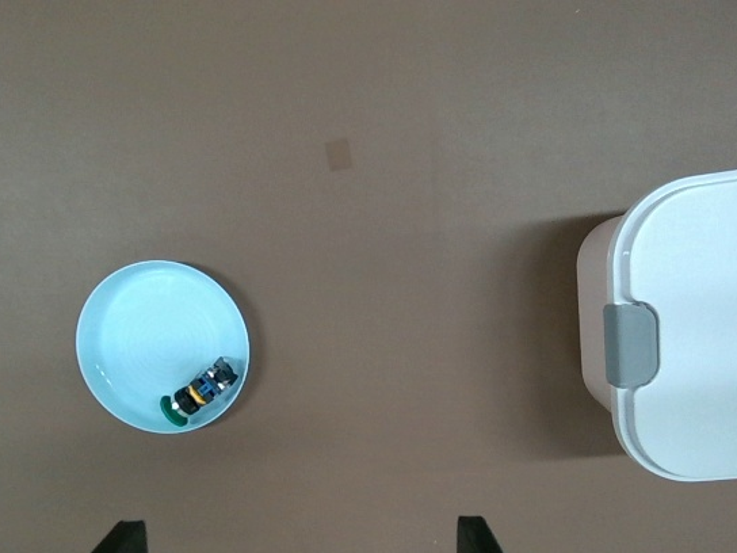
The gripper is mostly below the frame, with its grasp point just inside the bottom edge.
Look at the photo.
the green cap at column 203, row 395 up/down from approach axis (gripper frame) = down: 1.4 in
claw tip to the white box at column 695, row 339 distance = 14.2 in
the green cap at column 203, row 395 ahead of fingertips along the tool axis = 14.4 in
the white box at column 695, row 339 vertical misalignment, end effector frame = up: 1.4 in
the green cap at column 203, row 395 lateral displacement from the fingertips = left: 5.0 in
